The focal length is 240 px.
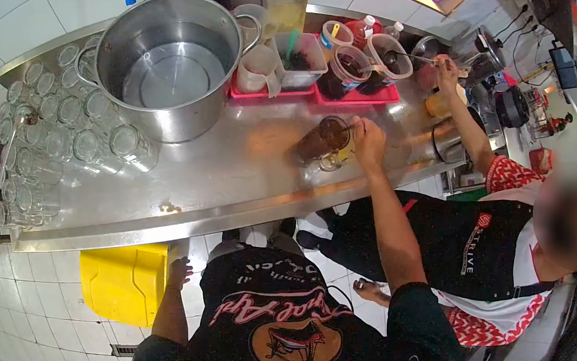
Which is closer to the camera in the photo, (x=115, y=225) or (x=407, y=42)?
(x=115, y=225)

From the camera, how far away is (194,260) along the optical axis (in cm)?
129.5

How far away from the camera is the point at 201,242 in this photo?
1325mm

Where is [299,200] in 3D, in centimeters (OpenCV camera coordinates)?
(3.5, 6.2, 73.6)

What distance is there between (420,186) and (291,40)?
1.806m

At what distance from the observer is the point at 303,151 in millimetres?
677

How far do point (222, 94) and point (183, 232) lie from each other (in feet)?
1.262

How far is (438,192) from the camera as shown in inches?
78.56

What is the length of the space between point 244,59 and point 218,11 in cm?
16.5

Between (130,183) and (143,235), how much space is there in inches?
5.65

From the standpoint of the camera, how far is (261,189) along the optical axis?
687 millimetres

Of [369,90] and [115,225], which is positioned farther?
[369,90]

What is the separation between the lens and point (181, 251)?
1.234 metres

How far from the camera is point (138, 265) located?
2.369ft

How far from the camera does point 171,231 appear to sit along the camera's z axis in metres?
0.576

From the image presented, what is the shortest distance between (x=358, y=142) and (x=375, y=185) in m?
0.100

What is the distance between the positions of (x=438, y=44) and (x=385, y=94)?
439 mm

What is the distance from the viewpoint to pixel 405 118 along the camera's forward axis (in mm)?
848

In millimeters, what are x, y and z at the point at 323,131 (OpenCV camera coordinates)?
(83, -115, 558)

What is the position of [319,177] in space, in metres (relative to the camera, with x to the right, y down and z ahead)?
(0.092, -0.010, 0.715)
